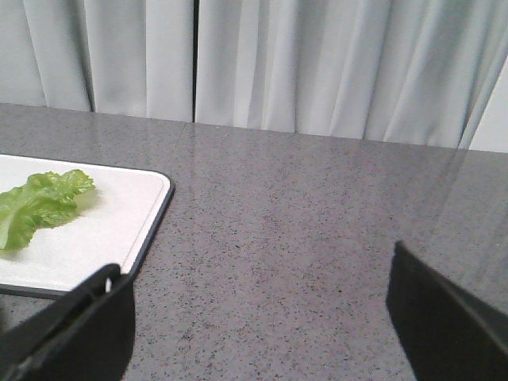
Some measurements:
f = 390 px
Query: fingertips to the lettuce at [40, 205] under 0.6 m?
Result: yes
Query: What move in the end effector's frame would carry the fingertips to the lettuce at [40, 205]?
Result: left 0.255 m, down 0.120 m, forward 0.326 m
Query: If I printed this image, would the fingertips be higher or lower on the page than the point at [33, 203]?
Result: lower
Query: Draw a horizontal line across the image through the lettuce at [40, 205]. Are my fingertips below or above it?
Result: below
